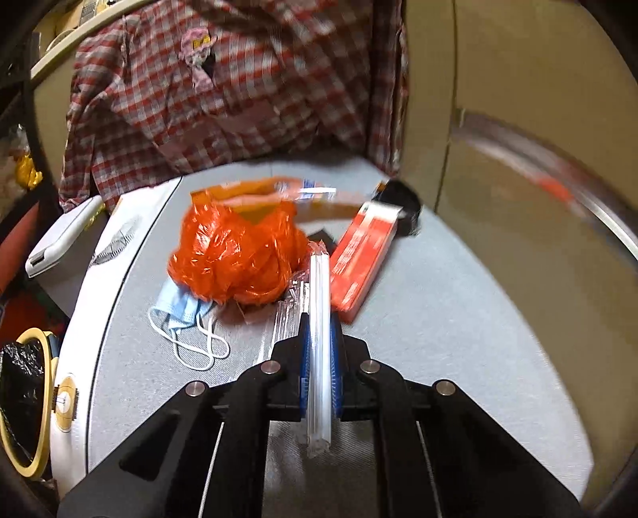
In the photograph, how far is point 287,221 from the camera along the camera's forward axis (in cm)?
18.4

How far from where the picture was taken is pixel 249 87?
1.037 ft

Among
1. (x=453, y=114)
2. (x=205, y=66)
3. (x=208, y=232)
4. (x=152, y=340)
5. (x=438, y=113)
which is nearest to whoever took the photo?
(x=208, y=232)

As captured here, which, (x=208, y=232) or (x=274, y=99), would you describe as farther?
(x=274, y=99)

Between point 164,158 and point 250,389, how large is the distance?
600mm

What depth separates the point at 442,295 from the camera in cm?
19.4

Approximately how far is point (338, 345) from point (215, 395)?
0.156 feet

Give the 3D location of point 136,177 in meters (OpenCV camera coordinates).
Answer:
(-0.455, -0.210, 0.463)

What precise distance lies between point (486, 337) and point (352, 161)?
364mm

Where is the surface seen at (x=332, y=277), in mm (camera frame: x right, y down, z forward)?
(10, 11, 180)

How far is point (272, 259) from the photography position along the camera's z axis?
0.511 feet

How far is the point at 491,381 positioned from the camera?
0.130 metres

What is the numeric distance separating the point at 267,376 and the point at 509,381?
176mm

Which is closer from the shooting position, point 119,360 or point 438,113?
point 119,360

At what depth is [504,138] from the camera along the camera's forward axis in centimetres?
14.9

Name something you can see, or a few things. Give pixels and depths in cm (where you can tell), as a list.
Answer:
- blue face mask [182, 309]: 18.2 cm
- red box [359, 259]: 18.6 cm
- crumpled orange plastic bag [239, 259]: 13.7 cm
- orange wrapper [275, 195]
- clear plastic package [319, 359]

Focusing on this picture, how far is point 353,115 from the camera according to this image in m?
0.339

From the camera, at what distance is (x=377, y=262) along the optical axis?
0.624ft
